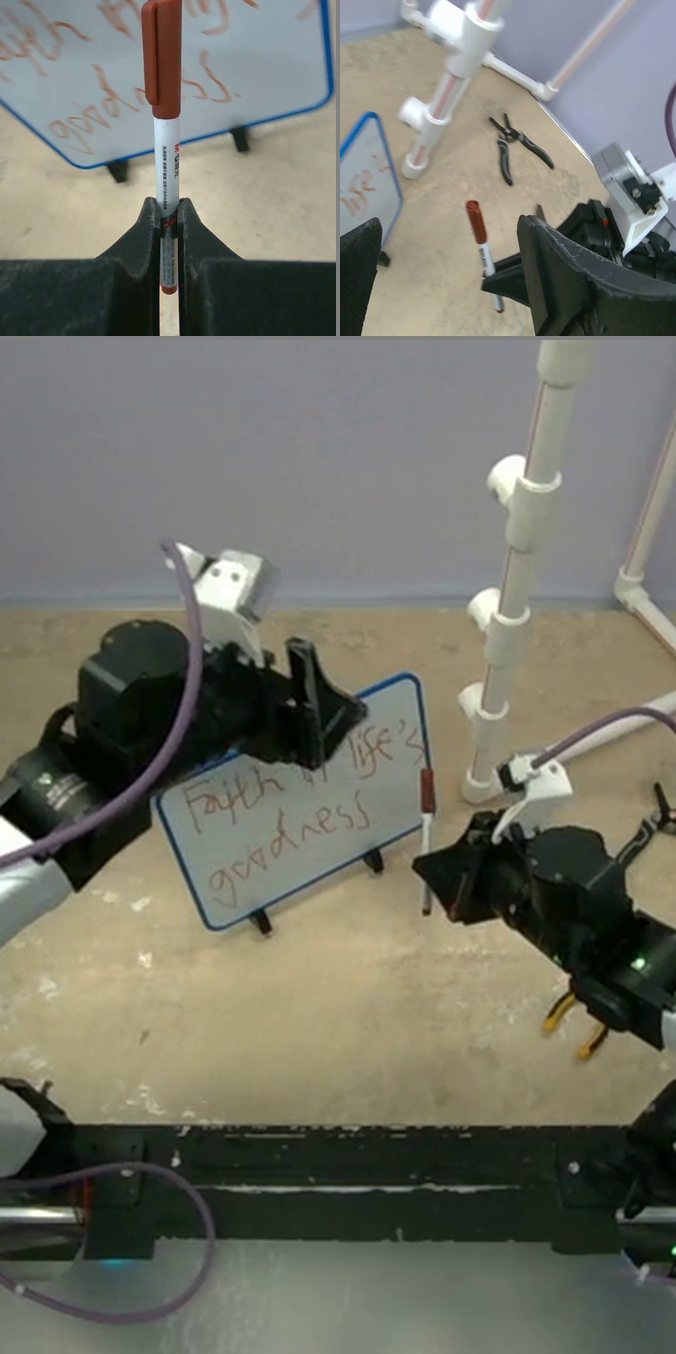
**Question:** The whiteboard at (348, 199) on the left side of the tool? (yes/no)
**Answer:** yes

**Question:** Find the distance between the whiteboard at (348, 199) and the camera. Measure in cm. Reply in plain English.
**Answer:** From where the picture was taken, the whiteboard at (348, 199) is about 30 centimetres away.

